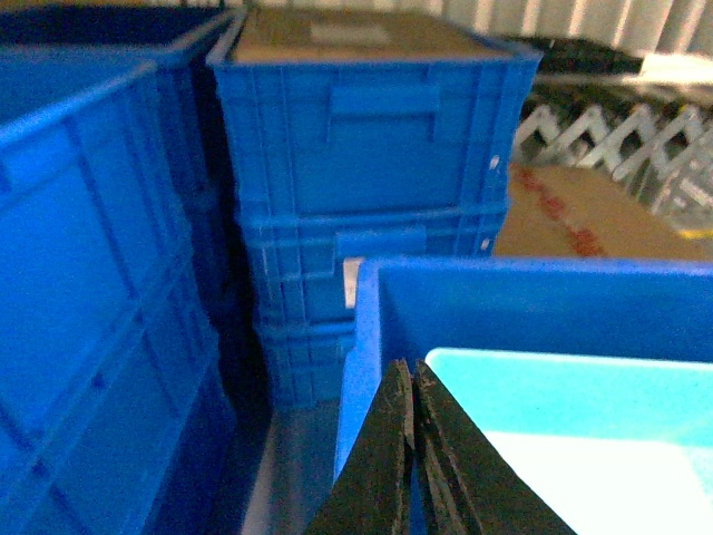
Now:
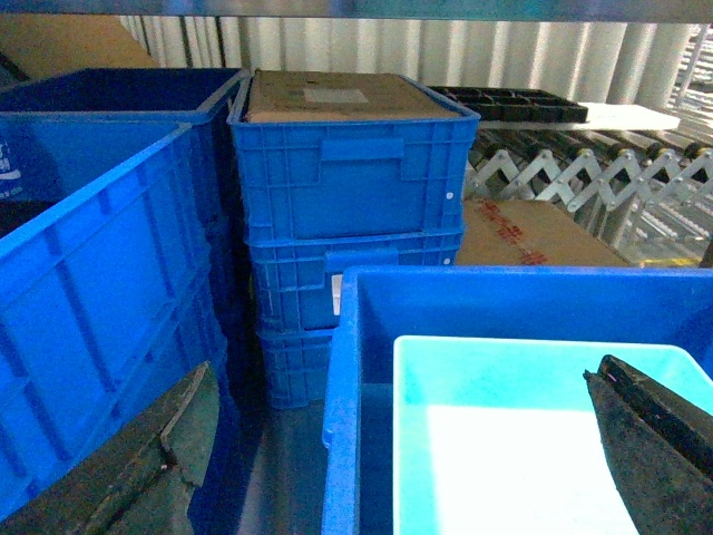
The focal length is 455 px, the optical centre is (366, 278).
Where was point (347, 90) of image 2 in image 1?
[364, 27]
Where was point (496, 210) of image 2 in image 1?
[533, 178]
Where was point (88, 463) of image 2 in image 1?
on the gripper
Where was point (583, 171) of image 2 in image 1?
[634, 132]
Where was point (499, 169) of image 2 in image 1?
[537, 130]
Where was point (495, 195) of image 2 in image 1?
[529, 160]
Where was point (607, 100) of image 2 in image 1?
[658, 48]
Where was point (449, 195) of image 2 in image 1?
[494, 162]
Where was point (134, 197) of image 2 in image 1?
[60, 166]
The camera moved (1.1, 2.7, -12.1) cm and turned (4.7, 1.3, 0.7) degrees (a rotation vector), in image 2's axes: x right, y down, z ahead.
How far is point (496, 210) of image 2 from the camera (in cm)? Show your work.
Match in image 1: (533, 178)
Lens distortion: small
Corrected for the turn = (533, 178) rotated by (-4.7, -1.3, -0.7) degrees = (518, 215)
Parallax in x = 518 - 496 = 22 px
Pixels from centre = 518 - 366 = 152 px
Depth = (focal length · move right - pixels from centre · move ahead) / parallax = (455 · 1.1 - 152 · (-12.1)) / 22 = (500.5 - (-1839.2)) / 22 = 2339.7 / 22 = 106.3 cm
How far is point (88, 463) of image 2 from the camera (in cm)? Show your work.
Match in image 1: it moves with the camera, so can't triangulate
Depth ≈ 7.0 cm
